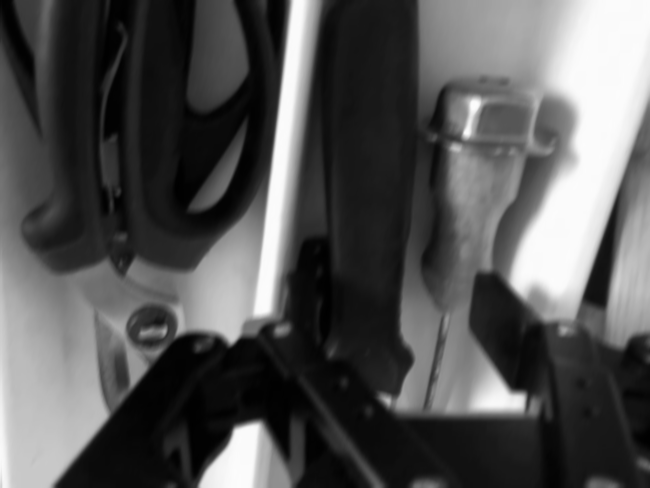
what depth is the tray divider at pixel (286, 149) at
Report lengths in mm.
about 147 millimeters

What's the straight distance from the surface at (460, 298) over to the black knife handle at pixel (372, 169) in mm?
about 63 millimeters

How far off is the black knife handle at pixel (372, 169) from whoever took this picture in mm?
about 154 millimeters

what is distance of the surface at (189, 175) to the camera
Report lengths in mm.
about 174 millimeters

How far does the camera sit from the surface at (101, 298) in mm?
about 170 millimeters

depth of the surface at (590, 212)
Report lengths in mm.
about 157 millimeters

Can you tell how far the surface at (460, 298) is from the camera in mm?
about 185 millimeters

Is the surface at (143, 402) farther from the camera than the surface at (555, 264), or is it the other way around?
the surface at (555, 264)

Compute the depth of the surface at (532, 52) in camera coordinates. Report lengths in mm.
about 174 millimeters

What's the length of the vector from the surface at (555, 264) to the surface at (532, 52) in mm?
about 72 millimeters

